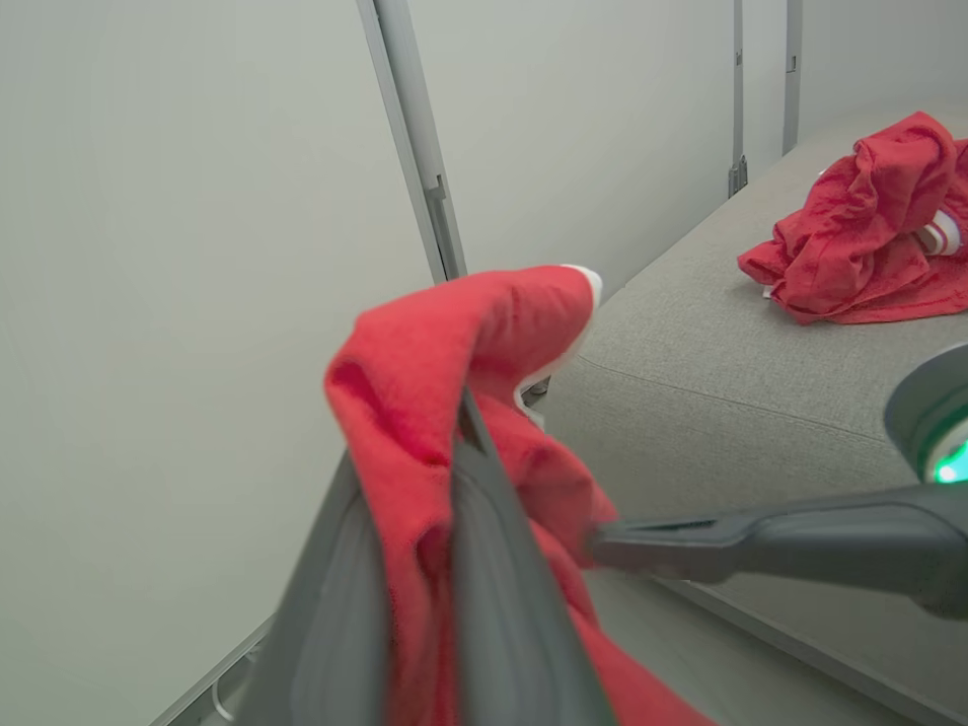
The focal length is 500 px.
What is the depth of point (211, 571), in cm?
58.9
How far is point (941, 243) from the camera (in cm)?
38.2
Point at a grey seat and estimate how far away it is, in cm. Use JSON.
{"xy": [717, 403], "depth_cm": 41.6}
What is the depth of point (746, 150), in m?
1.466
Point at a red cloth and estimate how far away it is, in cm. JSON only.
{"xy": [842, 263], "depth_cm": 38.1}
